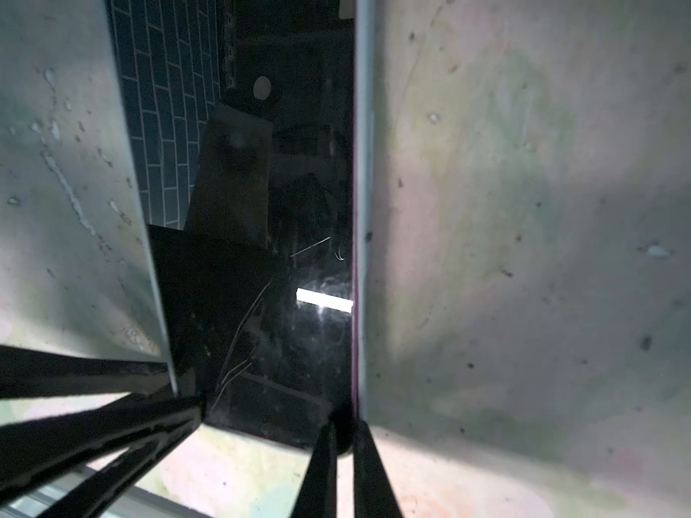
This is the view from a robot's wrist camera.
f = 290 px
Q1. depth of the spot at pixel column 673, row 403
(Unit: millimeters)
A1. about 78 mm

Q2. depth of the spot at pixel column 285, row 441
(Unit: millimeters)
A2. about 114 mm

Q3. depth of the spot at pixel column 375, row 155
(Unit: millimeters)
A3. about 82 mm

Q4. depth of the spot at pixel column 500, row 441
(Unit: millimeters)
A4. about 93 mm

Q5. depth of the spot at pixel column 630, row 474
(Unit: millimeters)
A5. about 86 mm

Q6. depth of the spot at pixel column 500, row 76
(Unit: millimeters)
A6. about 71 mm

